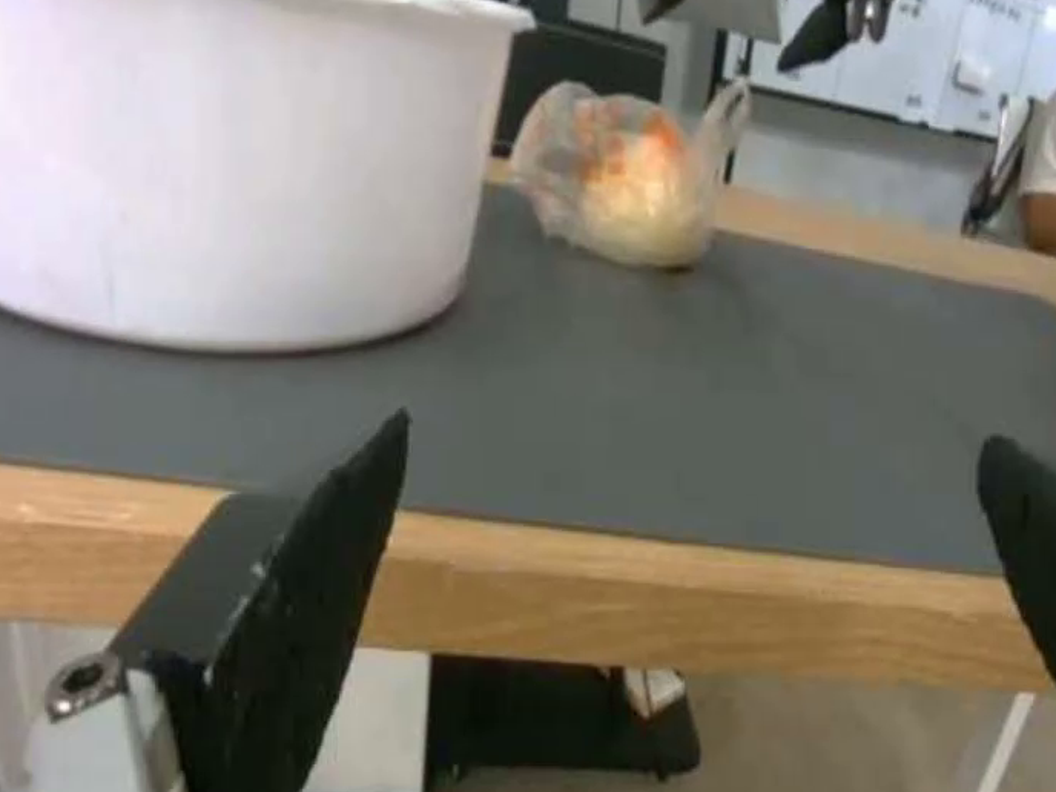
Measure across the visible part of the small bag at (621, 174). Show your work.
Physical size ≈ 12.0 cm
Endpoints: (513, 176), (723, 174)
Size in pixels = √((723 - 513)² + (176 - 174)²) = 210 px
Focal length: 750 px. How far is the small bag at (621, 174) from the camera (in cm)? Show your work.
Distance = focal length · physical size / size in pixels = 750 · 12.0 / 210 = 42.9 cm
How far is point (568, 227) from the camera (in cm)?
41.7
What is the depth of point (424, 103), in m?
0.244
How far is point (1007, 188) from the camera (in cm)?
214.6
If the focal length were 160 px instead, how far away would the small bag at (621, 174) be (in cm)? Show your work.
Distance = focal length · physical size / size in pixels = 160 · 12.0 / 210 = 9.1 cm
